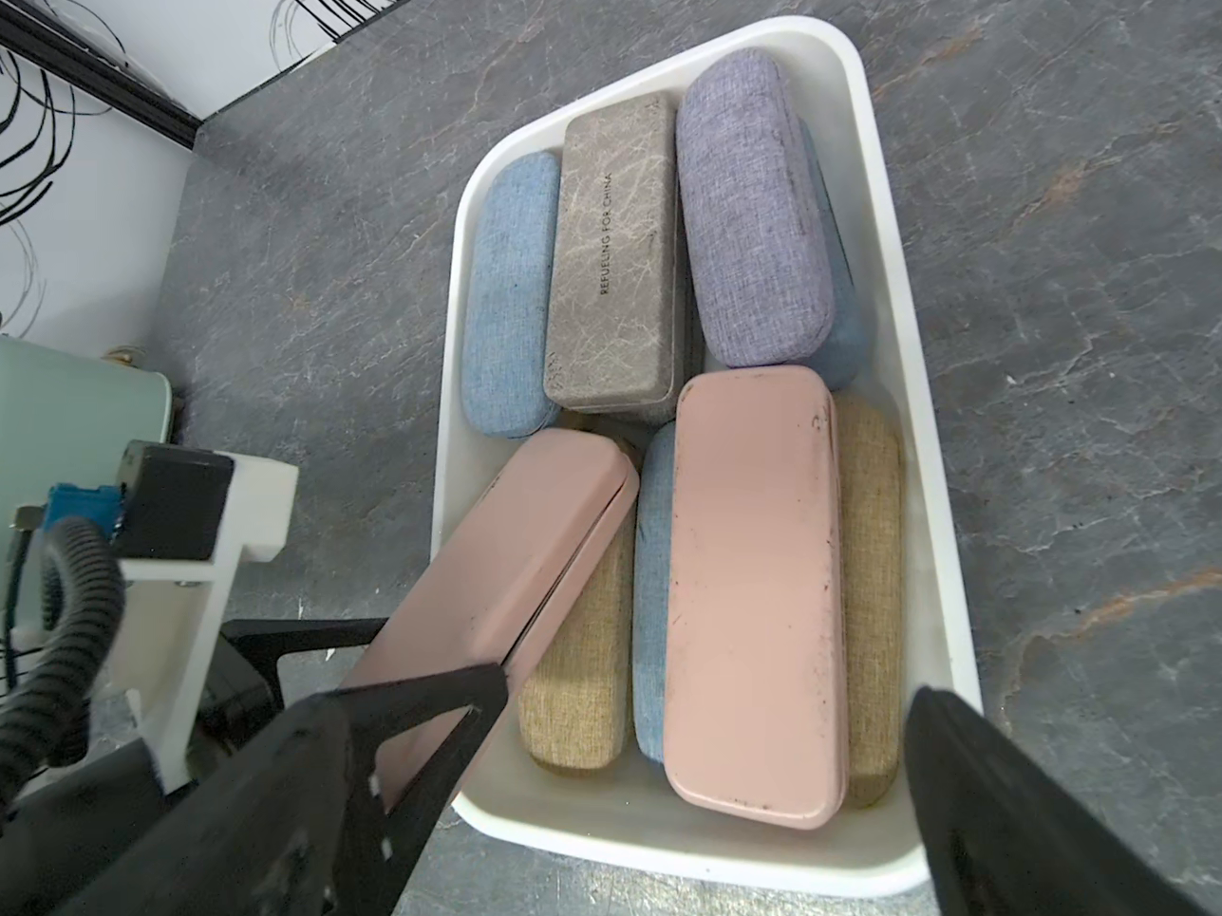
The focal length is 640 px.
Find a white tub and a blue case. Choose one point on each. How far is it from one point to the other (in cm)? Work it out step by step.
White tub: pixel (615, 818), depth ≈ 27.7 cm
Blue case: pixel (507, 402), depth ≈ 34.0 cm
Gap across the image ≈ 17.5 cm
Depth gap = 34.0 − 27.7 = 6.3 cm
Straight-line distance = √(gap across the image² + depth gap²) = √(17.5² + 6.3²) = 18.6 cm
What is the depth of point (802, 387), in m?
0.273
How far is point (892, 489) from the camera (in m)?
0.278
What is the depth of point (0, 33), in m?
0.687
